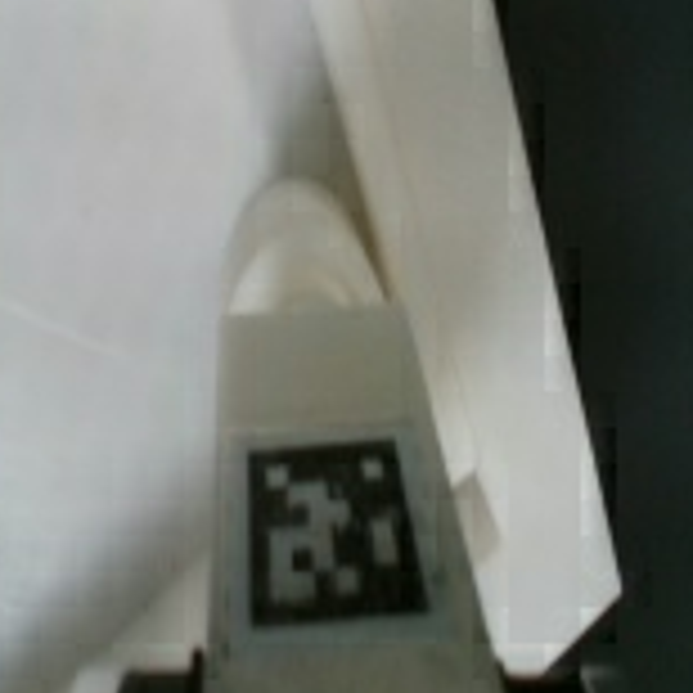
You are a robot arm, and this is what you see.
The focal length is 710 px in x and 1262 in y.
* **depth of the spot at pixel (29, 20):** 0.139m
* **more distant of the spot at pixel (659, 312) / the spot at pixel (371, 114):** the spot at pixel (659, 312)
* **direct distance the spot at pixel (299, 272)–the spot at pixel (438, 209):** 0.026m
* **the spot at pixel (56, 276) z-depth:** 0.148m
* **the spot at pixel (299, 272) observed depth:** 0.130m
